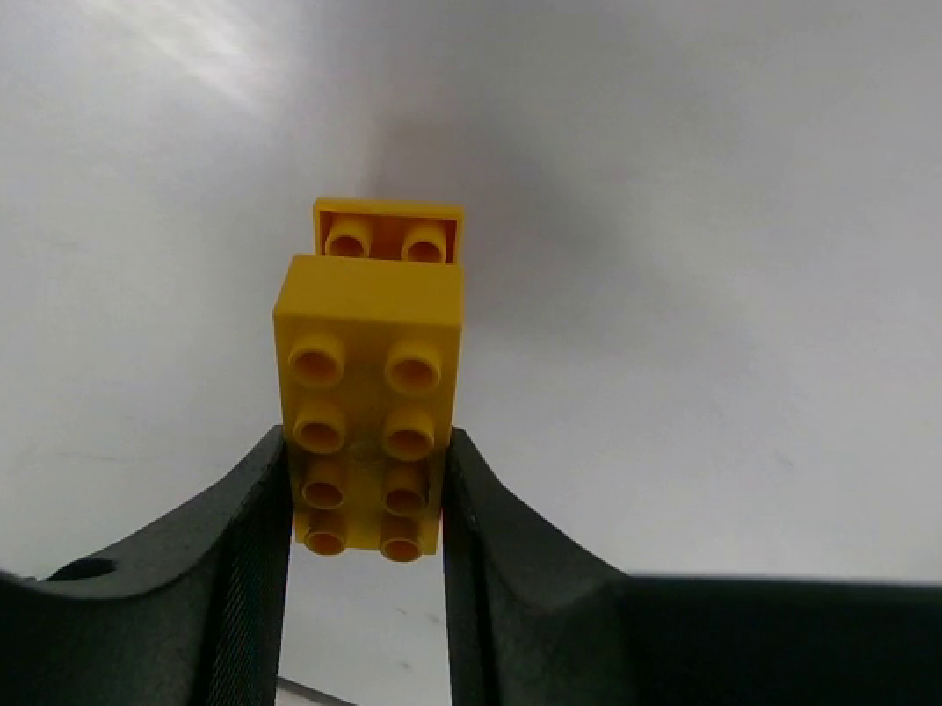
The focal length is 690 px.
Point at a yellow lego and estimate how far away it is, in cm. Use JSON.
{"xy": [368, 325], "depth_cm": 11.1}
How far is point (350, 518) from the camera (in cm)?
14.2
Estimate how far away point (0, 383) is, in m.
0.227
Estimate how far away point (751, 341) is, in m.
0.228
